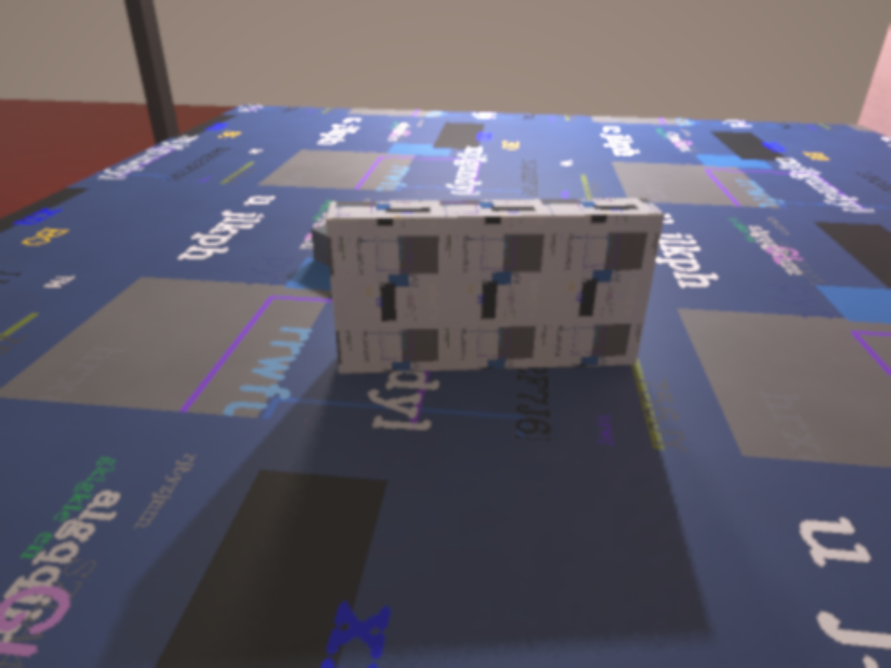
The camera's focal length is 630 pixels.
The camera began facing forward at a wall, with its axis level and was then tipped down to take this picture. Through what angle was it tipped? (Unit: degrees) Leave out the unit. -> 30
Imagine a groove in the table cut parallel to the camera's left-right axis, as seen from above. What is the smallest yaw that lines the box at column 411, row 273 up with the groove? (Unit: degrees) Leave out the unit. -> 4
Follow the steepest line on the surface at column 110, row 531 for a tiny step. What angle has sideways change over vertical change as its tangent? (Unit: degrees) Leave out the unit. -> 90
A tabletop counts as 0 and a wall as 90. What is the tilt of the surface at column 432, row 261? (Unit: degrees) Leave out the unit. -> 90
